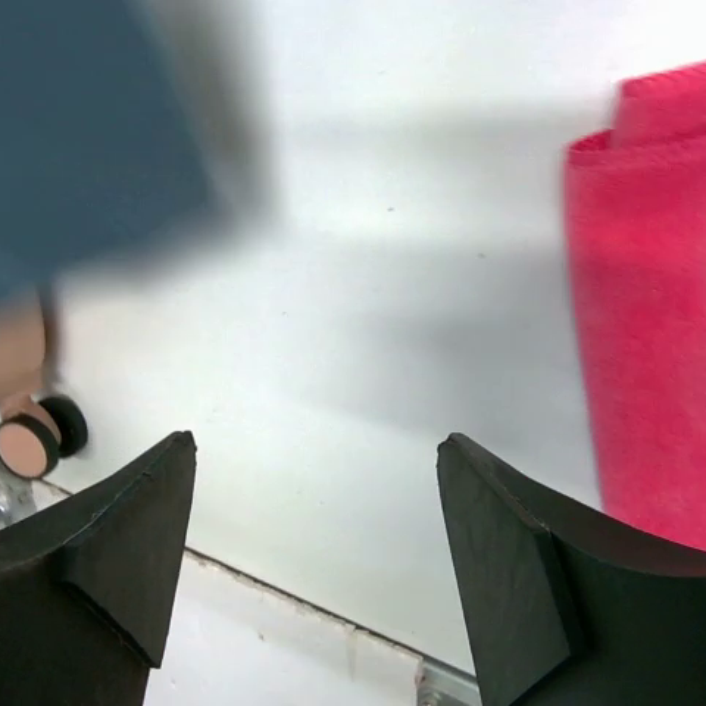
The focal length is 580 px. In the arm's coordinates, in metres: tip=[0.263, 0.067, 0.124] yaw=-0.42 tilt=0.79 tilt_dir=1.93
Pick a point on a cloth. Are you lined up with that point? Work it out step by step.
Cloth: pixel (674, 191)
Spot straight below the gripper: (498, 325)
Error right in the image ≈ 0.061 m
Error up in the image ≈ 0.059 m
Image right, in the arm's axes = (cos(yaw), sin(yaw)) = (cos(-0.42), sin(-0.42)) = (0.913, -0.408)
Image up, in the arm's axes = (-sin(yaw), cos(yaw)) = (0.408, 0.913)
Move = error right × image right + error up × image up = 0.061 × (0.913, -0.408) + 0.059 × (0.408, 0.913) = (0.080, 0.029) m
Goal = tip + move = (0.263, 0.067) + (0.080, 0.029) = (0.343, 0.096) m
Length of the move = √(0.080² + 0.029²) = 0.085 m
Lined up (within 0.02 m)? 0.085 ≥ 0.02, so no
